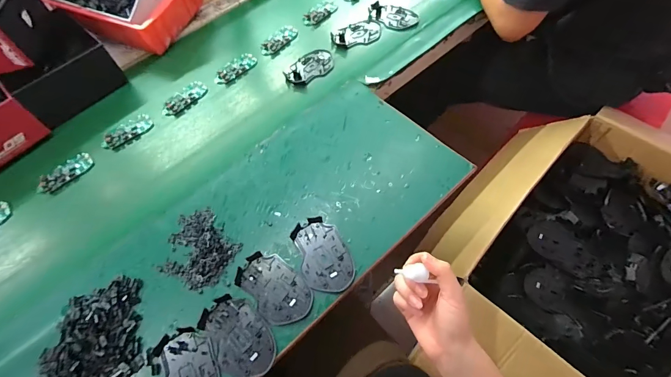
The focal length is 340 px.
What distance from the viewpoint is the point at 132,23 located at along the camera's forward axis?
70.6 cm

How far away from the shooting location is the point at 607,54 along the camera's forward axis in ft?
2.581

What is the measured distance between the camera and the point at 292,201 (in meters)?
0.555

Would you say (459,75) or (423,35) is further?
(459,75)

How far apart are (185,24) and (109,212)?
1.611 feet

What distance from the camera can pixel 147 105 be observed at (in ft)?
2.287

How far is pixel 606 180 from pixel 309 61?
0.700 metres

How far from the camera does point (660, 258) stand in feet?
2.091

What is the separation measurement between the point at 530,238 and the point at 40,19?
3.649 ft

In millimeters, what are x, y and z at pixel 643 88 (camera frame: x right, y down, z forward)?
(720, -233, 791)

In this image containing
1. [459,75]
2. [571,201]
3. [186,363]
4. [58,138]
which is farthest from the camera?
[459,75]

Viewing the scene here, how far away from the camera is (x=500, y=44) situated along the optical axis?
0.865 metres

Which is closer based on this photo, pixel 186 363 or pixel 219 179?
pixel 186 363

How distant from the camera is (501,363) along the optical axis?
0.557 meters

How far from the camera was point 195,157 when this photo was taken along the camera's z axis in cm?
63.3

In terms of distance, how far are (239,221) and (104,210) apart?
24.4 centimetres

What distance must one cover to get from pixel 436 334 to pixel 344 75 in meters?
0.524

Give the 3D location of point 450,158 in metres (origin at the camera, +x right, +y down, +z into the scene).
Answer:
(0.197, -0.052, 0.579)

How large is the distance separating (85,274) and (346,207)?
420 mm

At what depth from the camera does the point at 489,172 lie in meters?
0.809

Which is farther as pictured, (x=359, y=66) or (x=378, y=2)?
(x=378, y=2)

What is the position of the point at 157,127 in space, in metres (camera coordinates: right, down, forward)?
(-0.351, -0.120, 0.670)

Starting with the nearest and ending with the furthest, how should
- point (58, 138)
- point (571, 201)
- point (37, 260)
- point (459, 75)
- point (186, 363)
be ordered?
1. point (186, 363)
2. point (37, 260)
3. point (58, 138)
4. point (571, 201)
5. point (459, 75)
